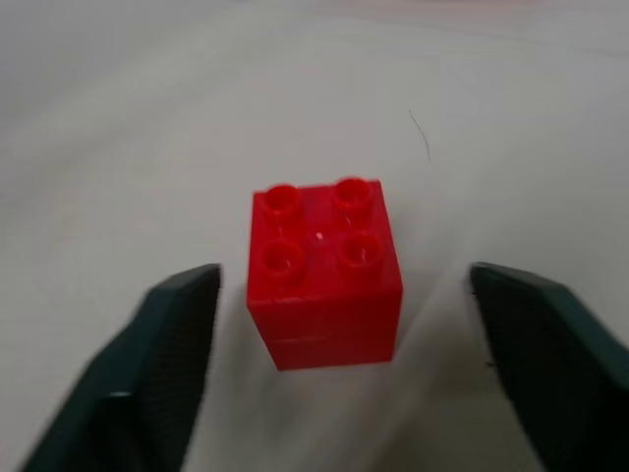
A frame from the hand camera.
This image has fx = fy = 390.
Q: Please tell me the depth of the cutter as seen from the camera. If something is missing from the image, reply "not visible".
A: not visible
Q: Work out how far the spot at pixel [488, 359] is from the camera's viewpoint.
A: approx. 8.9cm
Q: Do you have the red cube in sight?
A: yes
